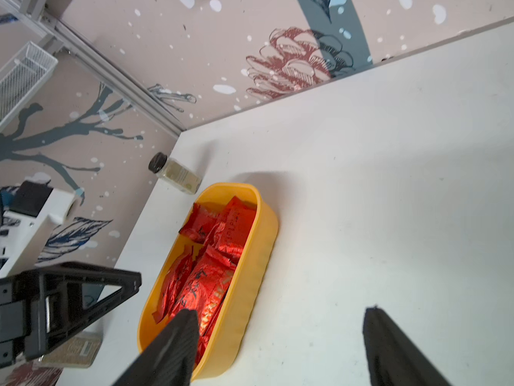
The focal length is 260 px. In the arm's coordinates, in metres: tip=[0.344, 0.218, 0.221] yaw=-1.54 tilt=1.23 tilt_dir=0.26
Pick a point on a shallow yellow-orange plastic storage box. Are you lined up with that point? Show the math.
Shallow yellow-orange plastic storage box: at (229, 326)
Where the gripper would land if lowered vertically: (404, 371)
Offset right in the image ≈ -0.183 m
Offset up in the image ≈ 0.046 m
Image right, in the arm's axes = (cos(yaw), sin(yaw)) = (cos(-1.54), sin(-1.54)) = (0.031, -1.000)
Image up, in the arm's axes = (-sin(yaw), cos(yaw)) = (1.000, 0.031)
Move = offset right × image right + offset up × image up = -0.183 × (0.031, -1.000) + 0.046 × (1.000, 0.031) = (0.040, 0.184) m
Goal = tip + move = (0.344, 0.218) + (0.040, 0.184) = (0.384, 0.402) m
Distance to move = √(0.040² + 0.184²) = 0.188 m
Lined up (within 0.02 m)? 0.188 ≥ 0.02, so no
